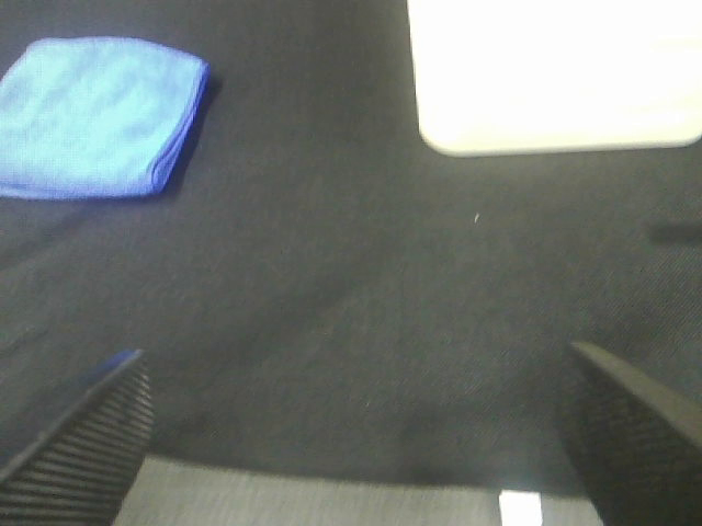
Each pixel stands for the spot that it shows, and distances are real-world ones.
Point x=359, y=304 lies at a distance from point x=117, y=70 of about 11 in.
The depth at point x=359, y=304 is 15 in.
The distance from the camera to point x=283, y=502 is 12 in.
